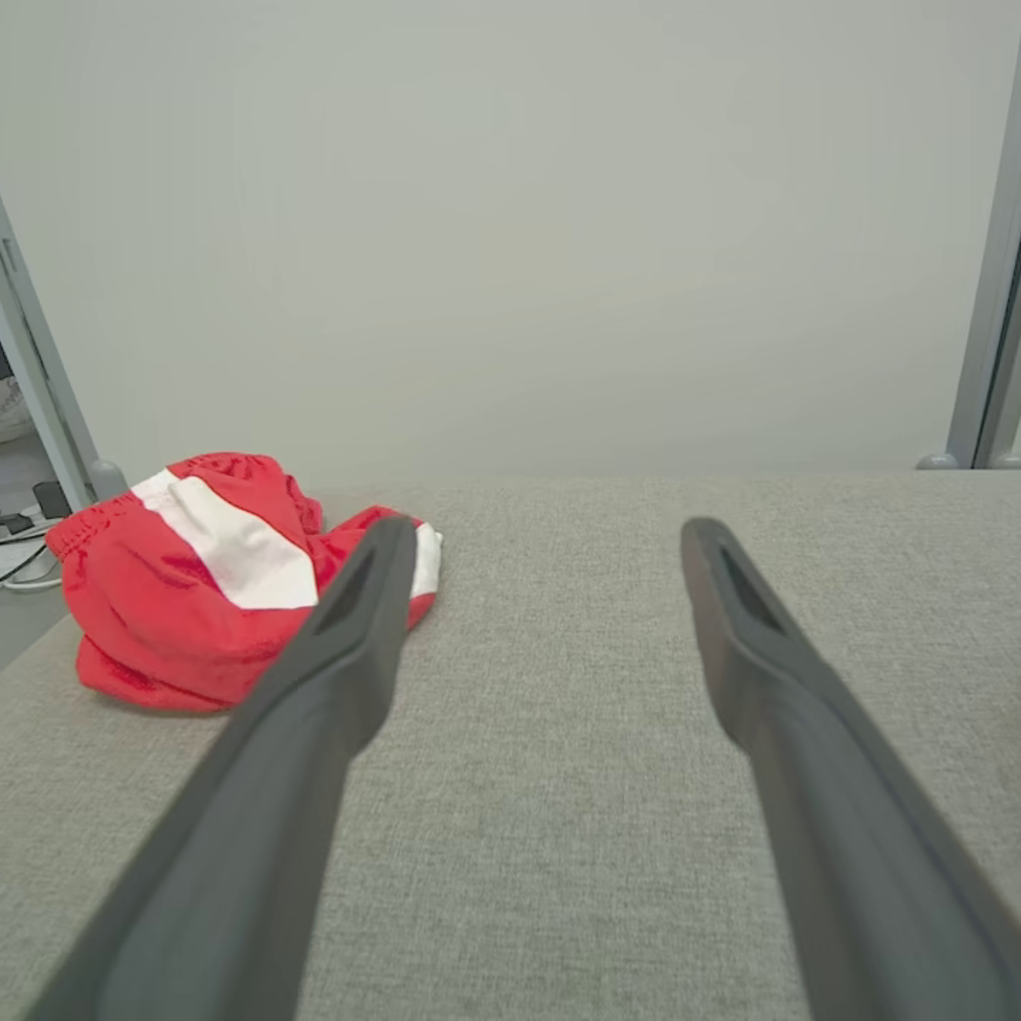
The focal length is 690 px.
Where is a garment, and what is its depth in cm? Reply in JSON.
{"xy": [202, 558], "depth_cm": 29.1}
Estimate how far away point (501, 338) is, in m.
0.703
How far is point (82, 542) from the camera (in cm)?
32.2
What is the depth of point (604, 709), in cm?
25.9
